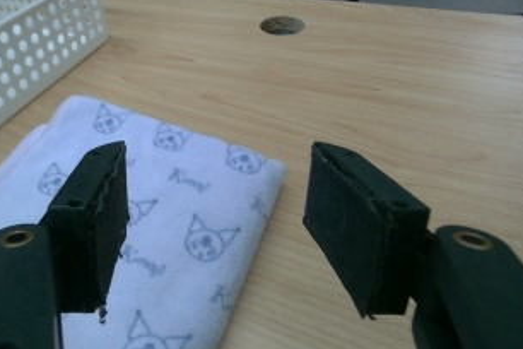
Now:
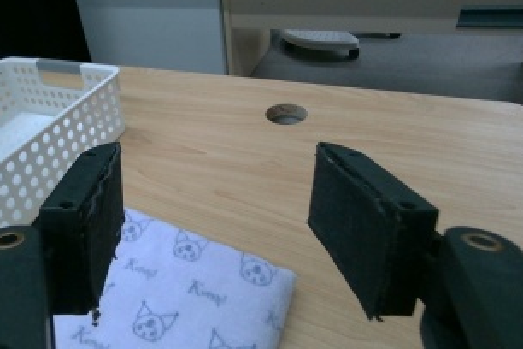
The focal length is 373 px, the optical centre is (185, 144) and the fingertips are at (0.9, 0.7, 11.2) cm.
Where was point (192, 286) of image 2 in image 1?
[172, 174]
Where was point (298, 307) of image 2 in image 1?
[285, 201]
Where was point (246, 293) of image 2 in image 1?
[232, 180]
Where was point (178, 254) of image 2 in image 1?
[159, 144]
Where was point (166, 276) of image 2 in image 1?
[145, 164]
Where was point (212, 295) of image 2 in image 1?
[195, 182]
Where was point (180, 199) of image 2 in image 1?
[164, 102]
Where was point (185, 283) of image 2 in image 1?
[165, 171]
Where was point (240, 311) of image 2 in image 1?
[225, 197]
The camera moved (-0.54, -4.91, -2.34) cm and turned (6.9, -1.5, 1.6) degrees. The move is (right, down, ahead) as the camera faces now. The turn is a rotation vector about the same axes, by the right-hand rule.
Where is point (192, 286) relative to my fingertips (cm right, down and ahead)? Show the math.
Match in image 1: (172, 174)
Lens distortion: small
Without the rotation = (172, 174) rotated by (-6.9, 1.5, -1.6) degrees = (183, 220)
Parallax in y = 220 - 286 = -66 px
Pixels from centre = 220 - 144 = 76 px
Depth = (focal length * move down - pixels from centre * move ahead) / parallax = (373 * (-4.91) - 76 * (-2.34)) / (-66) = (-1831.43 - (-177.84)) / (-66) = -1653.59 / (-66) = 25.1 cm
Right of the camera = (x - centre x) * depth / focal length = (192 - 185) * 25.1 / 373 = 0.5 cm
Down from the camera = (y - centre y) * depth / focal length = (286 - 144) * 25.1 / 373 = 9.6 cm
Offset = (right, down, depth) - fingertips = (0.5, 9.6, 25.1) - (0.9, 0.7, 11.2) = (-0.4, 8.9, 13.9) cm
If I closed now, would that point be between the fingertips? no
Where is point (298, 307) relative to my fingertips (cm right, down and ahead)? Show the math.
Match in image 1: (285, 201)
Lens distortion: small
Without the rotation = (285, 201) rotated by (-6.9, 1.5, -1.6) degrees = (301, 246)
Parallax in y = 246 - 307 = -61 px
Pixels from centre = 246 - 144 = 102 px
Depth = (focal length * move down - pixels from centre * move ahead) / parallax = (373 * (-4.91) - 102 * (-2.34)) / (-61) = (-1831.43 - (-238.68)) / (-61) = -1592.75 / (-61) = 26.1 cm
Right of the camera = (x - centre x) * depth / focal length = (298 - 185) * 26.1 / 373 = 7.9 cm
Down from the camera = (y - centre y) * depth / focal length = (307 - 144) * 26.1 / 373 = 11.4 cm
Offset = (right, down, depth) - fingertips = (7.9, 11.4, 26.1) - (0.9, 0.7, 11.2) = (7.0, 10.7, 14.9) cm
If I closed now, would that point be between the fingertips? no
